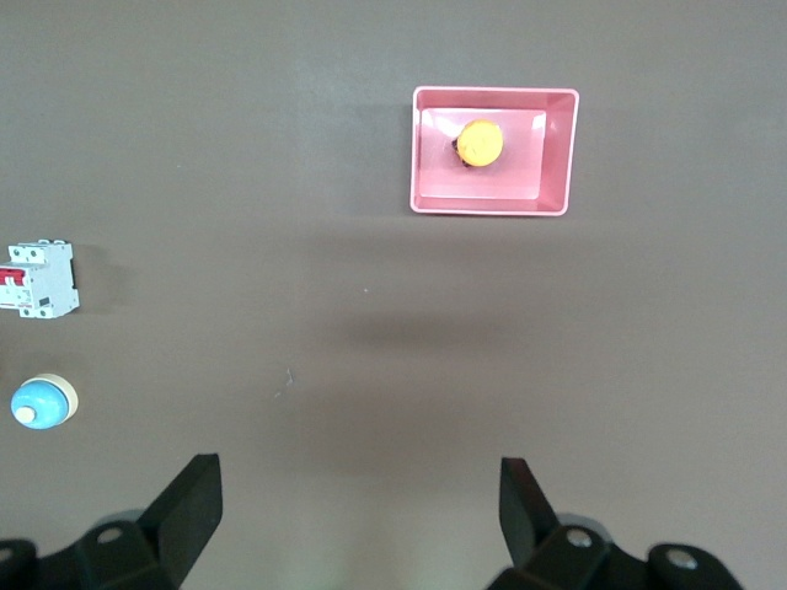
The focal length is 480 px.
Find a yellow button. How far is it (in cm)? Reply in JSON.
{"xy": [480, 141], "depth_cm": 41.0}
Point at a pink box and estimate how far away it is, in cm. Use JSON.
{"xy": [529, 181], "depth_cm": 49.9}
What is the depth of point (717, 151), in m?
0.488
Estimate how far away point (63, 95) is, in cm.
48.5
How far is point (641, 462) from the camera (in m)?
0.584
